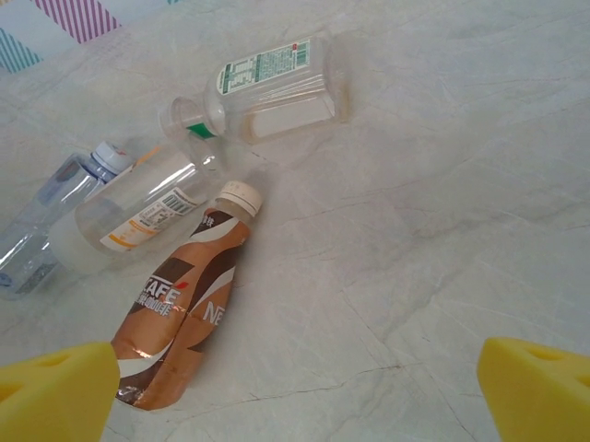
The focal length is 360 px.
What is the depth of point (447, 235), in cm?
22.8
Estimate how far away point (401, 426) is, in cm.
20.2
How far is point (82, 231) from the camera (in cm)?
29.3
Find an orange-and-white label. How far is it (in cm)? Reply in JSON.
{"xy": [172, 204], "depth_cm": 28.5}
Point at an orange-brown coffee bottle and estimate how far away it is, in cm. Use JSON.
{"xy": [179, 308], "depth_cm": 23.9}
